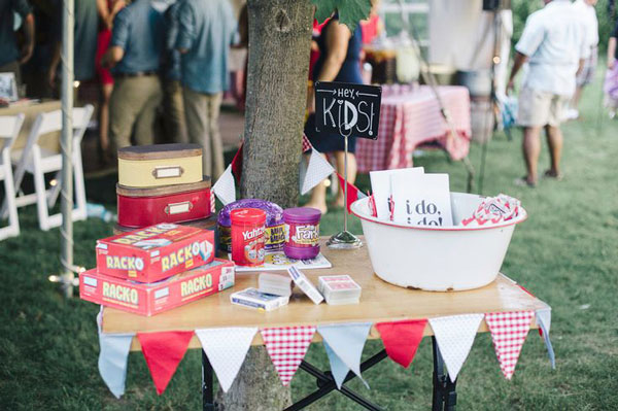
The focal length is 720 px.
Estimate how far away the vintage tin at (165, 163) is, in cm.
196.6
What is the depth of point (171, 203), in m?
1.950
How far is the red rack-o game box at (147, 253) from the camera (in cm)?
162.2
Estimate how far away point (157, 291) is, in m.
1.607
